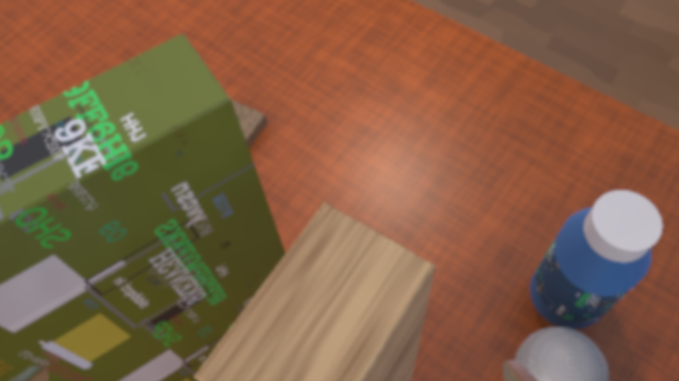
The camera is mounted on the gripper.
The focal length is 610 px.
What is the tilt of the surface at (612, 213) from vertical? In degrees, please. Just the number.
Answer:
90
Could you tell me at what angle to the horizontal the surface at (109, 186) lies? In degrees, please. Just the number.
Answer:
90
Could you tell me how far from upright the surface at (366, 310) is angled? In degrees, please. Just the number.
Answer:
90
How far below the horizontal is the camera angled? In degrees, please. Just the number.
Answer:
61
